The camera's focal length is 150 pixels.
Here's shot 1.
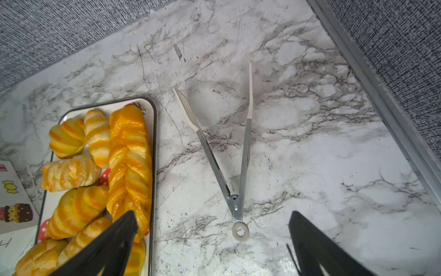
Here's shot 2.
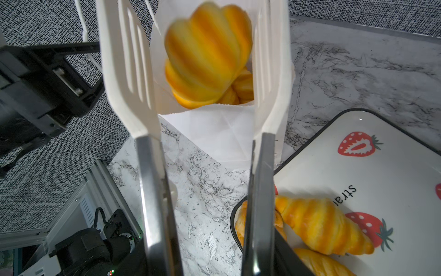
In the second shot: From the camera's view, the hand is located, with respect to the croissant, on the left.
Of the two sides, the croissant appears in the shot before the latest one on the left.
